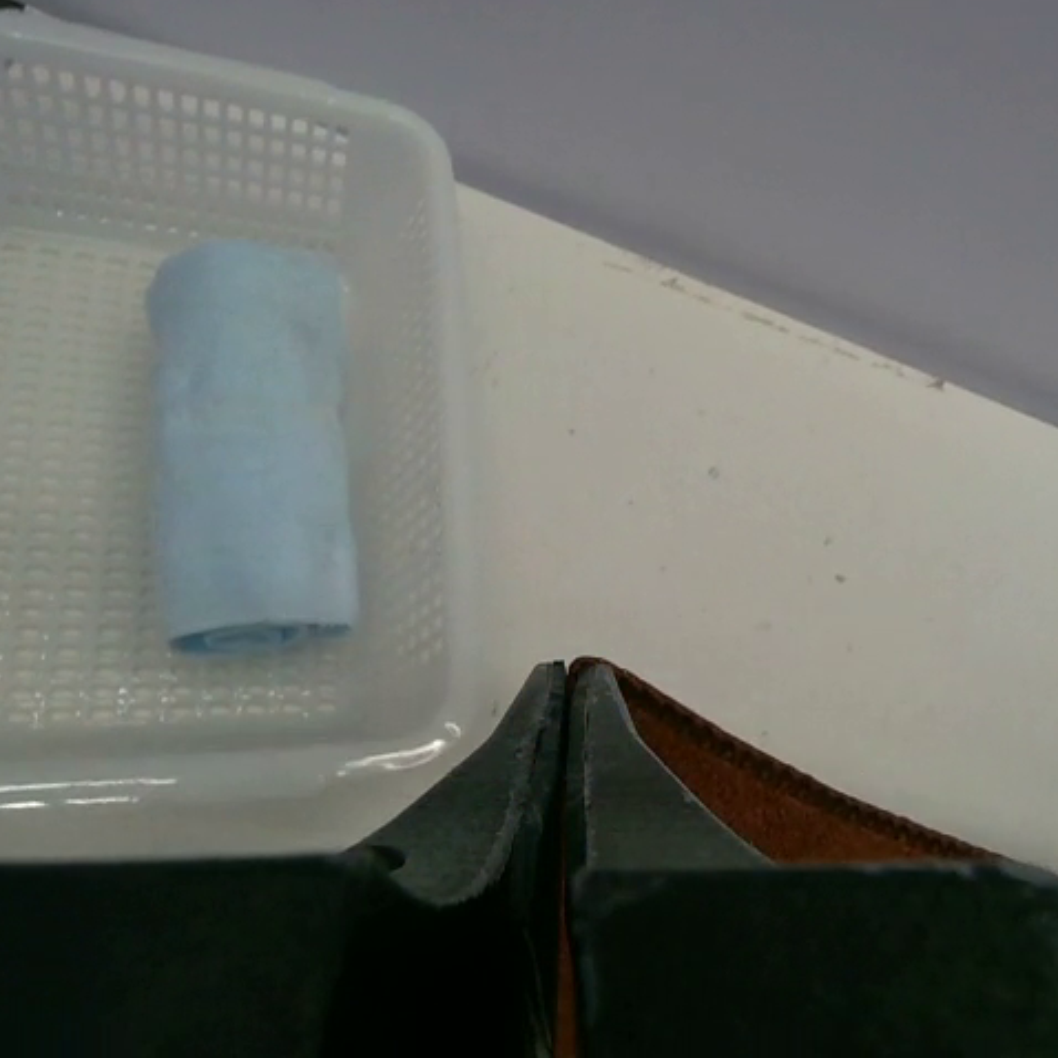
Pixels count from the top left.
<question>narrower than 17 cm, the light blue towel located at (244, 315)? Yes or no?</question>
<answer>yes</answer>
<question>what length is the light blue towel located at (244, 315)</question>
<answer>Around 188 mm, longest side.</answer>
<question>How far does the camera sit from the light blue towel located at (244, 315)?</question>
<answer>Around 390 mm.</answer>
